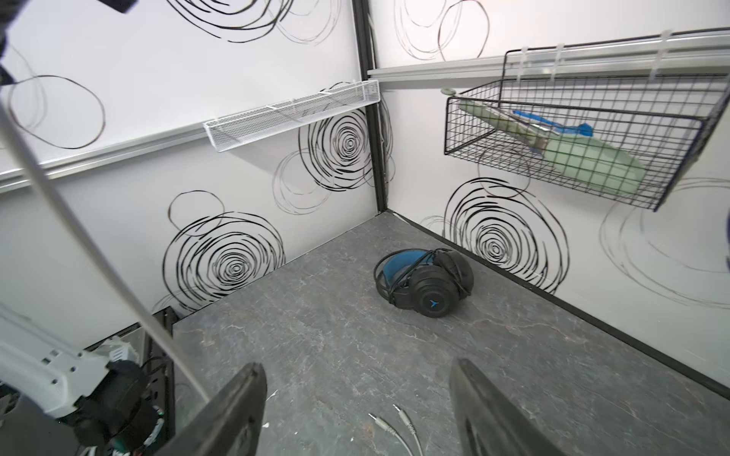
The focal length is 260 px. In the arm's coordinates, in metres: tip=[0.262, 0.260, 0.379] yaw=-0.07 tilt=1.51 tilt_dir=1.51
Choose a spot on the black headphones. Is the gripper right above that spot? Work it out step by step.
Black headphones: pixel (424, 284)
Going straight down, the gripper lands: below the image
Offset right in the image ≈ 0.102 m
Offset up in the image ≈ 0.322 m
Image right, in the arm's axes = (cos(yaw), sin(yaw)) = (cos(-0.07), sin(-0.07)) = (0.998, -0.070)
Image up, in the arm's axes = (-sin(yaw), cos(yaw)) = (0.070, 0.998)
Move = offset right · image right + offset up · image up = 0.102 · (0.998, -0.070) + 0.322 · (0.070, 0.998) = (0.124, 0.314) m
New position = tip + move = (0.262, 0.260) + (0.124, 0.314) = (0.386, 0.574) m
Length of the move = √(0.124² + 0.314²) = 0.338 m
Lined up (within 0.02 m)? 0.338 ≥ 0.02, so no
